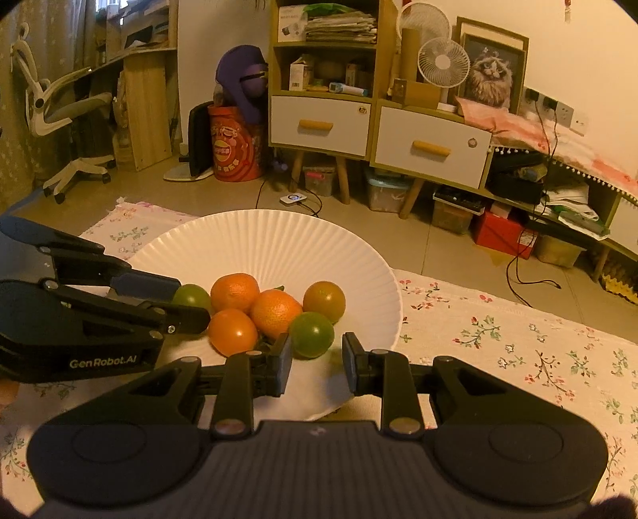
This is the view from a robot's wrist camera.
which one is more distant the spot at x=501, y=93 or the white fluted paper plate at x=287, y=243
The spot at x=501, y=93.
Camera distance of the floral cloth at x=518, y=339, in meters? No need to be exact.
Approximately 0.21 meters.
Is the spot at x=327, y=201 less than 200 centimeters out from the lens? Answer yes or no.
Yes.
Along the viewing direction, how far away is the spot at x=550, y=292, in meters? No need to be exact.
Approximately 0.75 meters.
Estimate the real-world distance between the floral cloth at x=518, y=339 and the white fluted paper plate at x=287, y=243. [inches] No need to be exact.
Approximately 9 inches.
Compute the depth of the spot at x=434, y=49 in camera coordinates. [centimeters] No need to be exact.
Approximately 73 centimeters.
